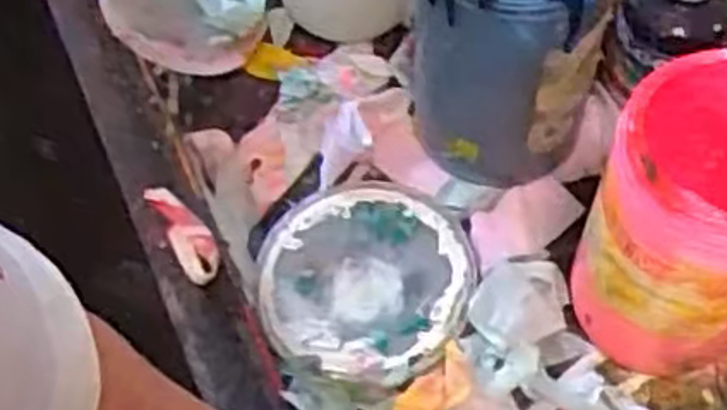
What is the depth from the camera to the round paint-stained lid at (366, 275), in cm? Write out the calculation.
Opposite edges: (255, 282), (477, 282)
Physical size across the line of sight ≈ 11.9 cm
Size in pixels = 477 - 255 = 222 px
Focal length ≈ 1120 px
Distance from the camera = focal length · physical size / size in pixels = 1120 · 11.9 / 222 = 60.0 cm
